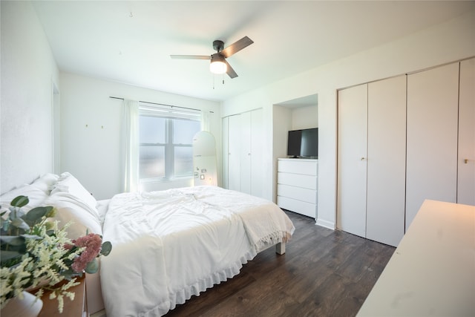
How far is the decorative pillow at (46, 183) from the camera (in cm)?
162.3
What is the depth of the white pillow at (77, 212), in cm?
111.1
